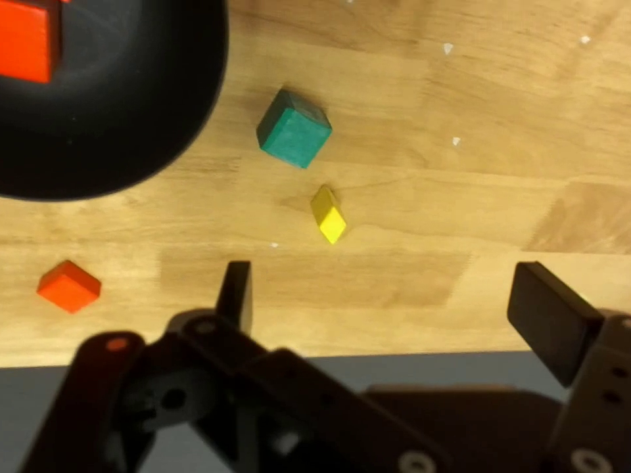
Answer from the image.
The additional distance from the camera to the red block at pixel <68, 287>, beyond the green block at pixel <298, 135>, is 1.9 inches.
